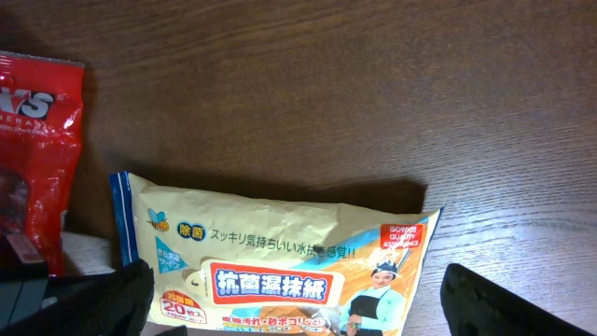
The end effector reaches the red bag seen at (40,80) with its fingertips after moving 175mm left, 40mm up and 137mm forward.
